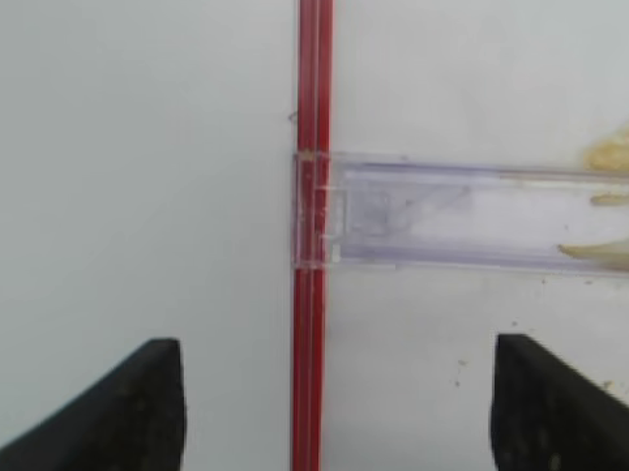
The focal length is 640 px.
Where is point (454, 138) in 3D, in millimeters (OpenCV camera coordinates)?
(45, -31, 204)

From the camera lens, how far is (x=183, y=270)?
228 millimetres

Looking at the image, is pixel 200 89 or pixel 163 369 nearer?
pixel 163 369

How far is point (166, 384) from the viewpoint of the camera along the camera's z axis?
0.109m

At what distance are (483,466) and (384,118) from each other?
0.445 feet

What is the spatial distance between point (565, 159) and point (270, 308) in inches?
4.39

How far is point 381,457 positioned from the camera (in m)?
0.243

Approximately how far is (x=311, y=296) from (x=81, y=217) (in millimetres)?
85

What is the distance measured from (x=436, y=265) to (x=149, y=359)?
0.131 meters

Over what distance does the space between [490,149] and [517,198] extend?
0.019 meters

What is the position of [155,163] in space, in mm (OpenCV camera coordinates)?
(-53, -24, 217)

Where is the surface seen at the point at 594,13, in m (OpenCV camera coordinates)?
(0.083, -0.066, 0.189)

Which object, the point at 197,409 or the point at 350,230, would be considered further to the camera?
the point at 197,409

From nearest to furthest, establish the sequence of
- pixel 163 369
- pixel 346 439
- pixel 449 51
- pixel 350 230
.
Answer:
pixel 163 369 < pixel 449 51 < pixel 350 230 < pixel 346 439

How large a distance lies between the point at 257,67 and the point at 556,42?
0.092 meters

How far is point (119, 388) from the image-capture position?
0.097 meters

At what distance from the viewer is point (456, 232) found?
21.3cm

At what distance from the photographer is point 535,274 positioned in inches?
8.46

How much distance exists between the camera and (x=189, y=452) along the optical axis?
25.1cm

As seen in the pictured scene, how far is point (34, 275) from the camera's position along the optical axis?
0.235 metres

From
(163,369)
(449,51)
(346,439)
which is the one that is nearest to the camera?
(163,369)

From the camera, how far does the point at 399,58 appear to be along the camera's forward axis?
0.199m

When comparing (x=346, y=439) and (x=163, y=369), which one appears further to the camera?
(x=346, y=439)
